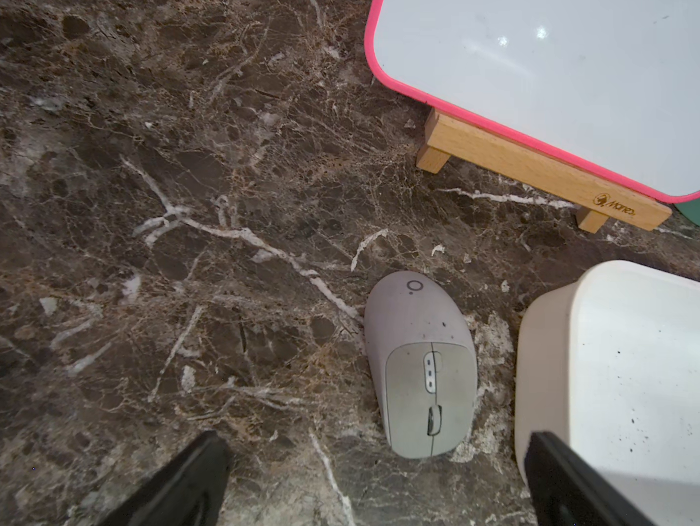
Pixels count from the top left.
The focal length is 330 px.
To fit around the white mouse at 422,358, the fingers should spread 0.063 m.
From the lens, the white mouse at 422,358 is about 0.191 m away.
